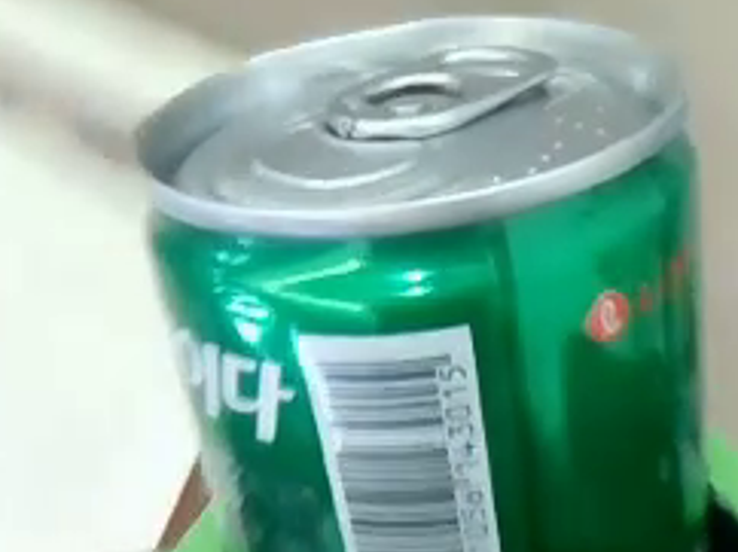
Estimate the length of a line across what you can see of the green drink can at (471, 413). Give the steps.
Physical span ≈ 4.9 cm
Opposite edges: (202, 428), (698, 402)
Span in pixels = sqrt((698 - 202)^2 + (428 - 402)^2) = 497 px
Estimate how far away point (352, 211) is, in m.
0.09
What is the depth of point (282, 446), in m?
0.10
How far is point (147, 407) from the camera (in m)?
0.50
